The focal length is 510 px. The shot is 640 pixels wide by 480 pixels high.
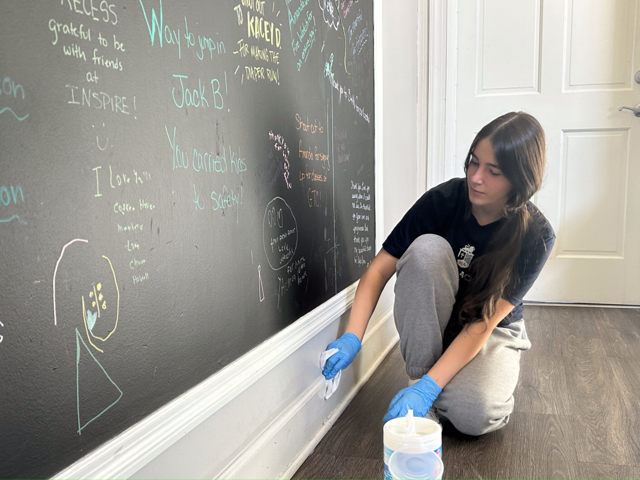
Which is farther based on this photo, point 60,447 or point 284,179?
point 284,179

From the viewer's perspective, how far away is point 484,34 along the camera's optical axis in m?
2.71

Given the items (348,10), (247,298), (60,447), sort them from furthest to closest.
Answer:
(348,10)
(247,298)
(60,447)

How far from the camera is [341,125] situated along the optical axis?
5.01ft

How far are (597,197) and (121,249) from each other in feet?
8.46

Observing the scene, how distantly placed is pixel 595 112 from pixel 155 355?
2.58m

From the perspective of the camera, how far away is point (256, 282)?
1061 mm

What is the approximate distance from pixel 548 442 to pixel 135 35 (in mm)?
1281

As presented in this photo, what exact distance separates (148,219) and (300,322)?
572 mm

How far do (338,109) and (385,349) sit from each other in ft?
3.25

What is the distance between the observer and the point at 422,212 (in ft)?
4.92

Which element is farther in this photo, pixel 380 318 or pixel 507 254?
pixel 380 318

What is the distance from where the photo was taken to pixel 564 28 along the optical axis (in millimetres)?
2594

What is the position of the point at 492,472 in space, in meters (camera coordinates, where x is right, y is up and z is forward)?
(0.39, -0.52, 1.15)

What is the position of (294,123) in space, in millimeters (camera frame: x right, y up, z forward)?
(-60, 275, 1213)

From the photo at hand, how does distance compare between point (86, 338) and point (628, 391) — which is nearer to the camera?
point (86, 338)

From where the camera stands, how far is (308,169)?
4.23 feet

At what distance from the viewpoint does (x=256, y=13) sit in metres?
1.04

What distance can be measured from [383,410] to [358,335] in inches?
9.9

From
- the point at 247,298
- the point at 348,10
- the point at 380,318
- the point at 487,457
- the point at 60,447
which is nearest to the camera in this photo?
the point at 60,447

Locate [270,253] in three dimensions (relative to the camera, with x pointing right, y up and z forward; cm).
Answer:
(-11, -3, 111)

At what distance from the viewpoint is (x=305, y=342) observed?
1274 millimetres

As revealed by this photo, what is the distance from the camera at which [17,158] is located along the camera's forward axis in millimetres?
560
